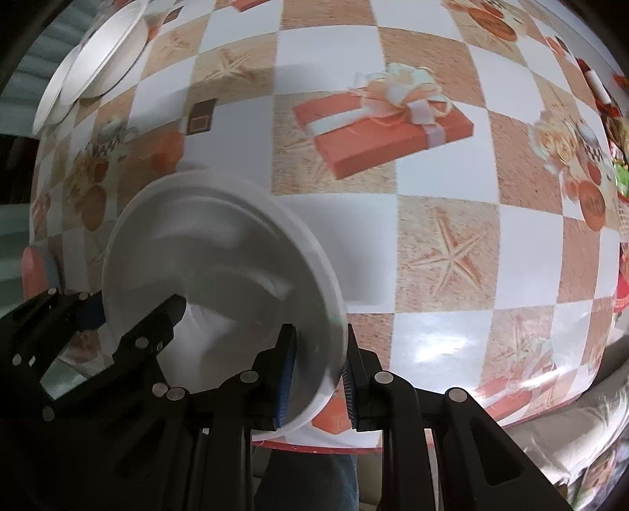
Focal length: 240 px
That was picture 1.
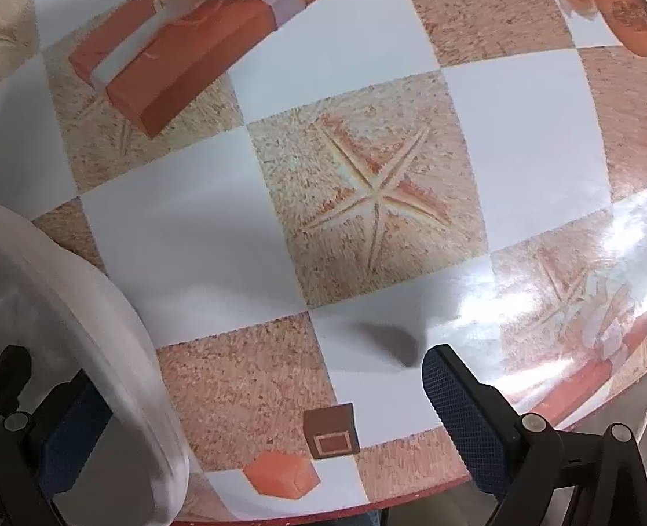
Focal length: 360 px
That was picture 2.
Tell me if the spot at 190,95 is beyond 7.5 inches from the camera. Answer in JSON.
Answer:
{"estimate": false}
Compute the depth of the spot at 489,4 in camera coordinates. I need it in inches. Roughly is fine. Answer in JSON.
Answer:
{"estimate_in": 4}
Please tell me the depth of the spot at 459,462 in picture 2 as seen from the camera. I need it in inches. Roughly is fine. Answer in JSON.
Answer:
{"estimate_in": 6}
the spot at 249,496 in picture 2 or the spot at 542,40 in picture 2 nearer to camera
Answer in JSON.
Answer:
{"estimate": "spot at 542,40 in picture 2"}
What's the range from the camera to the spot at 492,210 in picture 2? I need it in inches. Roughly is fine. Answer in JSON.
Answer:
{"estimate_in": 4}
